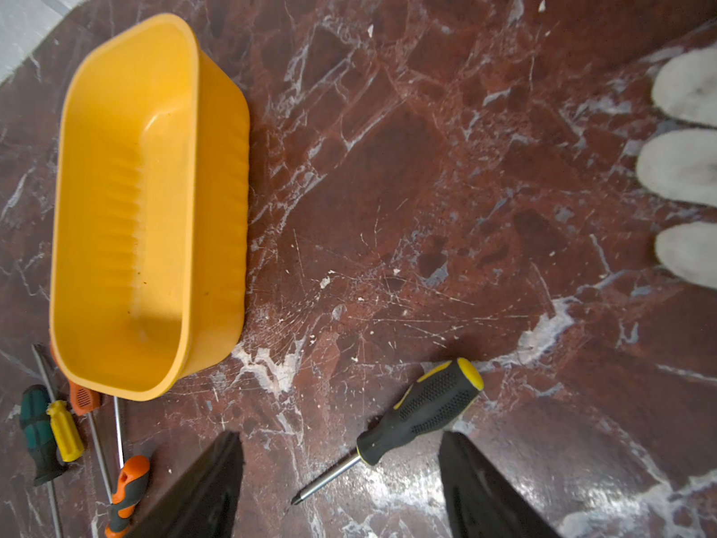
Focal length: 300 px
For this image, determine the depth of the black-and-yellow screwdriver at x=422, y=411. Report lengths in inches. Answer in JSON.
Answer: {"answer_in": 6.5}
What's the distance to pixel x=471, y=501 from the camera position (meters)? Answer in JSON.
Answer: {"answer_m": 0.076}
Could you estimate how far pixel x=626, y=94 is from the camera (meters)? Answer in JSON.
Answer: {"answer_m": 0.162}
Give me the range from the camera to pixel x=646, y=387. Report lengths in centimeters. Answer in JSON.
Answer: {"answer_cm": 15.3}
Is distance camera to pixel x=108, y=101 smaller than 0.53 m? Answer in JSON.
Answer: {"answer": true}
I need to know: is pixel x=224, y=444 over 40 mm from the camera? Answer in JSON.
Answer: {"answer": true}
